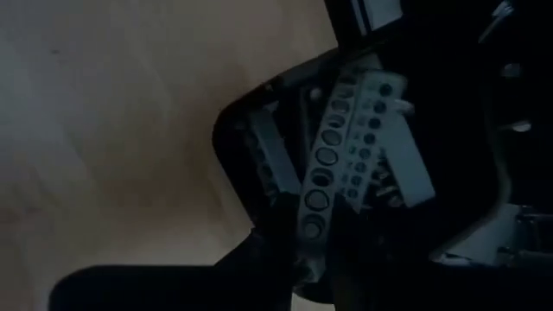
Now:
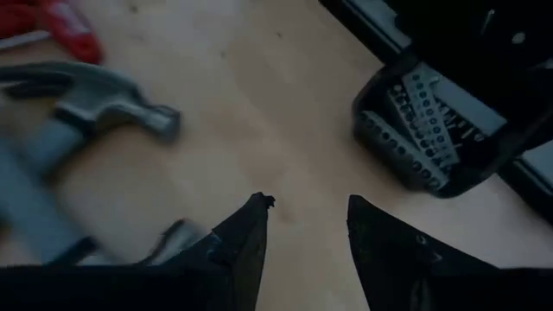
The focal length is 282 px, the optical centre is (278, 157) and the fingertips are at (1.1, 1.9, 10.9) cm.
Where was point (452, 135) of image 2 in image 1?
[369, 192]
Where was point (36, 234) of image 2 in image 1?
out of view
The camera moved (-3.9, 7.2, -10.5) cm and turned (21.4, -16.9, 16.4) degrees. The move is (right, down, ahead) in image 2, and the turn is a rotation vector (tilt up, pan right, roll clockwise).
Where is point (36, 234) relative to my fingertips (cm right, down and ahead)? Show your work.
In image 1: out of view, so can't triangulate
Estimated depth ≈ 13.4 cm
Right of the camera = (x - centre x) · depth / focal length = (36 - 278) · 13.4 / 282 = -11.5 cm
Down from the camera = (y - centre y) · depth / focal length = (234 - 157) · 13.4 / 282 = 3.7 cm
Offset = (right, down, depth) - fingertips = (-11.5, 3.7, 13.4) - (1.1, 1.9, 10.9) = (-12.6, 1.8, 2.5) cm
Between the fingers? no
